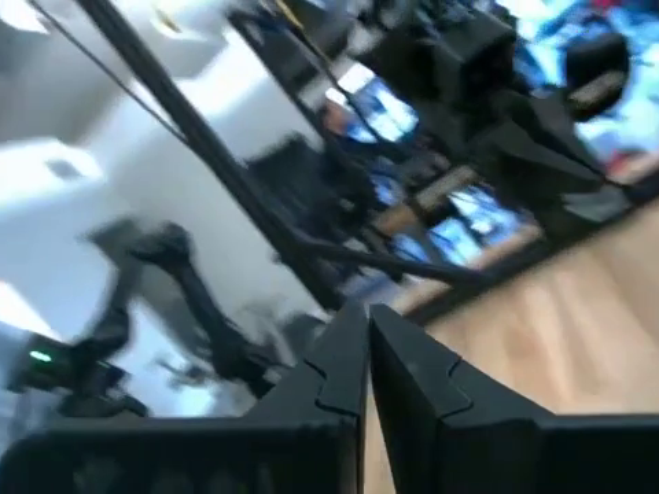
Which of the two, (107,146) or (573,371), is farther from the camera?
(107,146)

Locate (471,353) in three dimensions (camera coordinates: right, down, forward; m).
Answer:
(0.176, 0.132, 0.554)

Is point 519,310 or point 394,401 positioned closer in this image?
point 394,401

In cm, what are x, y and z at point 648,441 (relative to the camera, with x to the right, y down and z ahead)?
(2.5, 1.5, 3.5)

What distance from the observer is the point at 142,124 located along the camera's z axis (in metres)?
3.806

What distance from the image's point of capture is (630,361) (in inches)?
14.98

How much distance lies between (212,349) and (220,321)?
0.182 feet

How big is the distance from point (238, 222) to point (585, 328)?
3.481 metres

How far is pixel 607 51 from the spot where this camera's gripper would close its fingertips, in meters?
0.308

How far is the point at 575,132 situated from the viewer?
28.9 centimetres

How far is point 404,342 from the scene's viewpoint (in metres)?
0.083

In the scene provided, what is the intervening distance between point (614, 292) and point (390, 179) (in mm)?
1604

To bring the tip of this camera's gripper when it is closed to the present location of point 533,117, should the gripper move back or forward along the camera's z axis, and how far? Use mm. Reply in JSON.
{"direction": "forward", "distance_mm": 199}

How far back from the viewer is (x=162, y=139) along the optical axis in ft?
12.446

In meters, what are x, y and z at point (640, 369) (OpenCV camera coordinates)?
(0.258, 0.102, 0.366)

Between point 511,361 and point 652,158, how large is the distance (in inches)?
17.24

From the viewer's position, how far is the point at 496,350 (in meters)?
0.524

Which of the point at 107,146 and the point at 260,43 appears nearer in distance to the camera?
the point at 260,43

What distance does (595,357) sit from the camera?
41.1 centimetres

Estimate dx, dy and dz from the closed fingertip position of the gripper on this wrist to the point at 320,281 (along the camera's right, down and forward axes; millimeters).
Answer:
(-26, 39, 637)

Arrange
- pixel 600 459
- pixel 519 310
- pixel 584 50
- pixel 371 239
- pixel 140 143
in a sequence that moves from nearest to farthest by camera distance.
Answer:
pixel 600 459, pixel 584 50, pixel 519 310, pixel 371 239, pixel 140 143

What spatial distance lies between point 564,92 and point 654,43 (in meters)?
4.243

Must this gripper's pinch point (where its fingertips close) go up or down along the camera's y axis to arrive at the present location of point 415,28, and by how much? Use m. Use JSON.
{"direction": "up", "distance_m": 0.184}

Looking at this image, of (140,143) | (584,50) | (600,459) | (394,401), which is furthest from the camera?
(140,143)

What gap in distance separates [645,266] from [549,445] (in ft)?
1.795

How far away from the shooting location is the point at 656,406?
32.9cm

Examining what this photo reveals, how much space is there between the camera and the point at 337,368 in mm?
71
